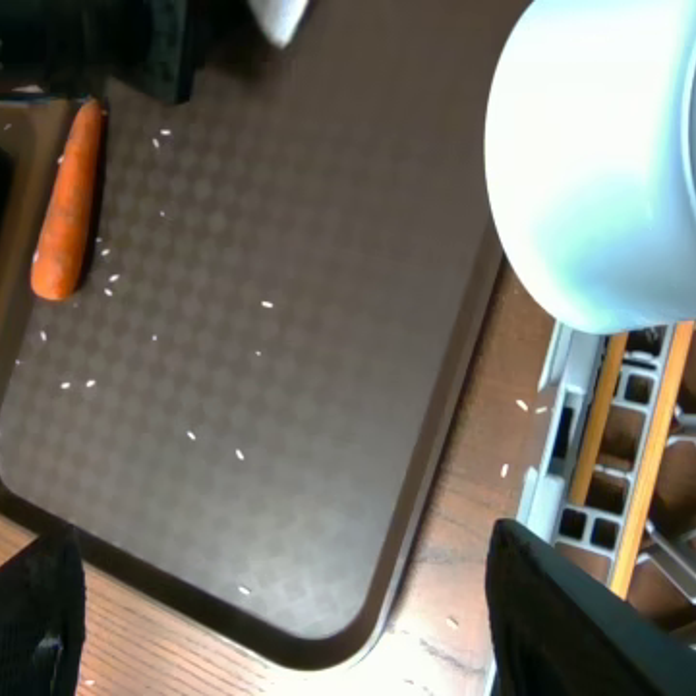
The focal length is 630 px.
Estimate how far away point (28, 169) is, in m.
0.444
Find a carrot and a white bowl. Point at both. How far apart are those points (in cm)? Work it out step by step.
Carrot: pixel (68, 219), depth ≈ 39.7 cm
White bowl: pixel (669, 113), depth ≈ 15.5 cm
Difference across the image ≈ 23.6 cm
Depth difference = 39.7 − 15.5 = 24.2 cm
Total distance = √(difference across the image² + depth difference²) = √(23.6² + 24.2²) = 33.8 cm
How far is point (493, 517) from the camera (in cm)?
31.2
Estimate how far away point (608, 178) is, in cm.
16.6
